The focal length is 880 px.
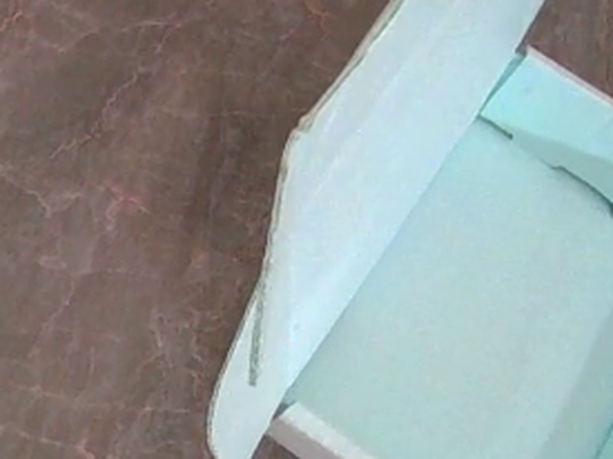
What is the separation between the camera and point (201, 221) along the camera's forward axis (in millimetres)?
306

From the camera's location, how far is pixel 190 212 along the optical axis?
1.005 feet

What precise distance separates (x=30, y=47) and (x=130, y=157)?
57mm

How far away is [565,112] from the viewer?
1.055ft

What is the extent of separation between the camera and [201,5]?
0.335 m

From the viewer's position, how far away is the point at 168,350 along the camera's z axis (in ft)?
0.946

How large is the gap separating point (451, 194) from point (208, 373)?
4.39 inches

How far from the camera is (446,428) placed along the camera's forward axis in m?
0.300

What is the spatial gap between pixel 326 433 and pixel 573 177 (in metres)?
0.154

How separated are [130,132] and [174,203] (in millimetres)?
31

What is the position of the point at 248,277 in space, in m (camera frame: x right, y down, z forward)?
(-0.021, 0.017, 0.303)

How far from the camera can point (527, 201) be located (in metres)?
0.337

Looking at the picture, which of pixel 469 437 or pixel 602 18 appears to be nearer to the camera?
pixel 469 437

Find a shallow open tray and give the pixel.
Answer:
[482,362]

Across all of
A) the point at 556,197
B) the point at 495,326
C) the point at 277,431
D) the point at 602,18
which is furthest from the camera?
the point at 602,18

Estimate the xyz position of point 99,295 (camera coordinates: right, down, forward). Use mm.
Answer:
(-70, 22, 289)

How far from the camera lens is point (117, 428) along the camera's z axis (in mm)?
276

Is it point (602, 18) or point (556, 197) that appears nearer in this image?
point (556, 197)
